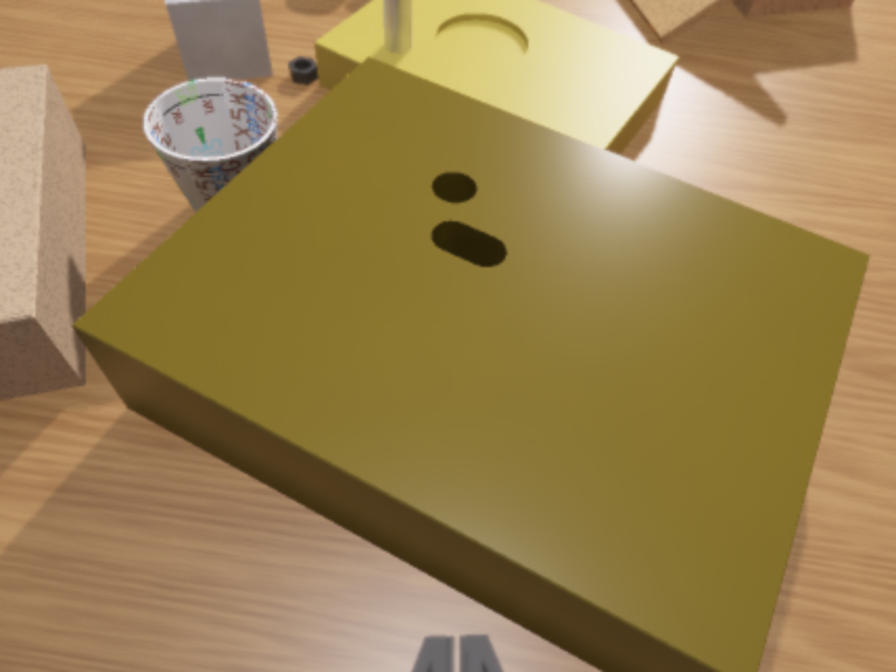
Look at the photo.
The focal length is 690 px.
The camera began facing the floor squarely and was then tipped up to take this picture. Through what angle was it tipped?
~36 degrees
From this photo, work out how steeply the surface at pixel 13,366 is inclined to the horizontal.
~90 degrees
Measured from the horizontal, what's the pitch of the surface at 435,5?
~0 degrees
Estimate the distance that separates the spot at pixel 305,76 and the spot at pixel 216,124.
~3.0 in
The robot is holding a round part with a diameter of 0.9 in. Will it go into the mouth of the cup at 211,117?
yes
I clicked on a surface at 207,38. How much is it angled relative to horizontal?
~90 degrees
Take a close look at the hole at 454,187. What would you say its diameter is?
~0.6 in
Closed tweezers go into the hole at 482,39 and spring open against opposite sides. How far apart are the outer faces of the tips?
~1.8 in
